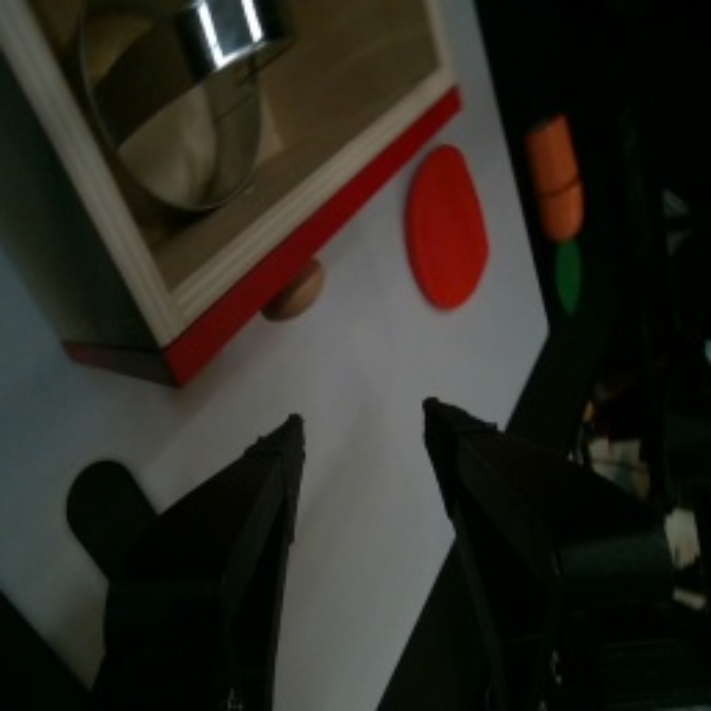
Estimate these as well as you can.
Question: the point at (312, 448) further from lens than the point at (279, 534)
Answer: yes

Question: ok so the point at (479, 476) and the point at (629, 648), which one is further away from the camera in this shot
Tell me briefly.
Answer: The point at (479, 476) is the more distant one.

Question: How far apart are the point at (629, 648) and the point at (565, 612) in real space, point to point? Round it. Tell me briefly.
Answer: 1 centimetre

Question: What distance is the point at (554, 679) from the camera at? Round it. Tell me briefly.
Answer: It's roughly 8 centimetres from the lens.

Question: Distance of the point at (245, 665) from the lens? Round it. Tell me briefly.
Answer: Somewhere near 10 centimetres.

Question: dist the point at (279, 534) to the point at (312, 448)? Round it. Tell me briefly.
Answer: About 11 centimetres.

